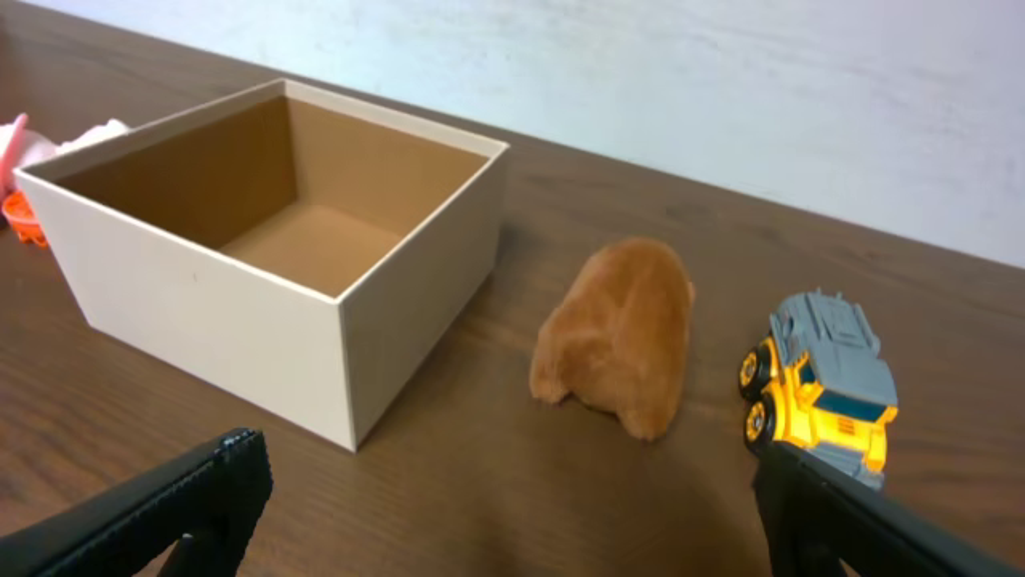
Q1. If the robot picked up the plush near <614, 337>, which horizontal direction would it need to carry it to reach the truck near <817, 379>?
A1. Right

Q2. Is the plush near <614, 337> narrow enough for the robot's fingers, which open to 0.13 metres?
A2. Yes

